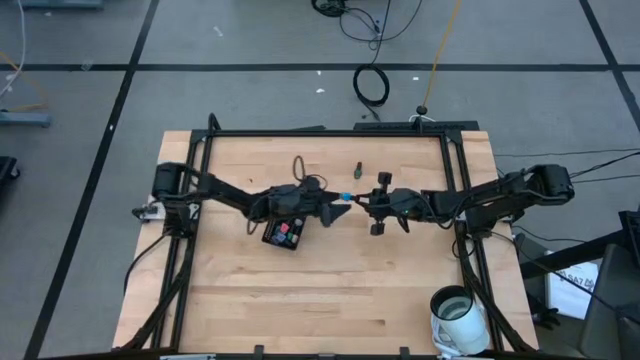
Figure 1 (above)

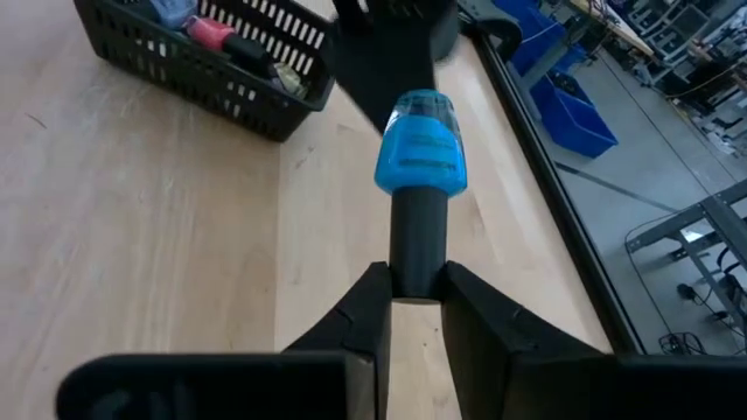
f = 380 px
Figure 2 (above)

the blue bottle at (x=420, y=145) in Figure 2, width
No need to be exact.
The physical width of the blue bottle at (x=420, y=145) in Figure 2 comes out to 2cm.
